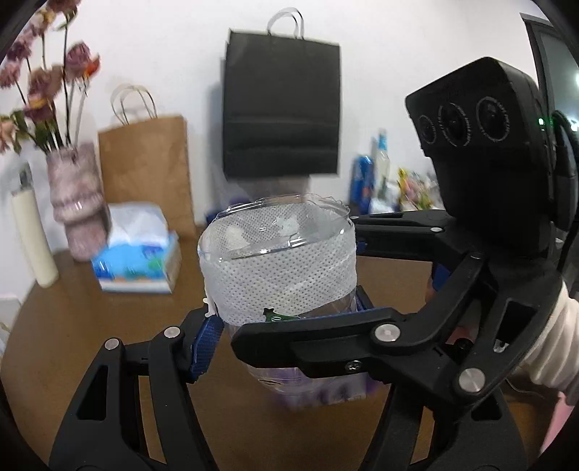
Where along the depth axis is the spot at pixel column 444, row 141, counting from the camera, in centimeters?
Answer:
9.2 centimeters
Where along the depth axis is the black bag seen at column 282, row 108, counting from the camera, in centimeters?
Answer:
39.9 centimeters
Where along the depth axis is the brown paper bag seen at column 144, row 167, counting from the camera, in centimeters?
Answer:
37.7 centimeters
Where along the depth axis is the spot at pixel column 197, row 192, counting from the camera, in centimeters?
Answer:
51.4 centimeters
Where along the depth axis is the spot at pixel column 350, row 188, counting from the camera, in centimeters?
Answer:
73.4 centimeters
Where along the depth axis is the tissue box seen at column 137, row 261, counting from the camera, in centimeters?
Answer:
26.8 centimeters
